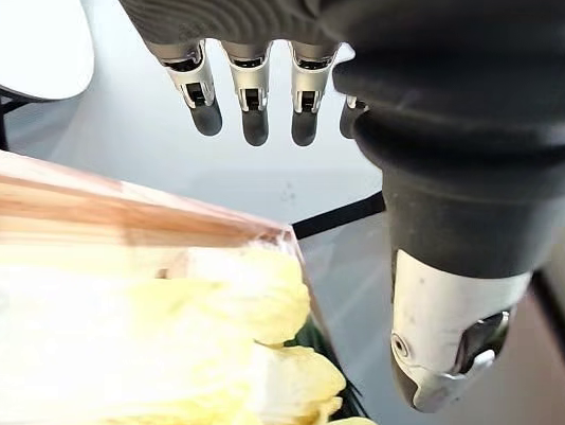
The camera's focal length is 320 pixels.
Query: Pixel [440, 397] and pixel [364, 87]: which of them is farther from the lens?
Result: Pixel [440, 397].
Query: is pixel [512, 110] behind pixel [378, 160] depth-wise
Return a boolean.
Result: False
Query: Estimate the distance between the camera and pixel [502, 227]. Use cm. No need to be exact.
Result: Around 6 centimeters.
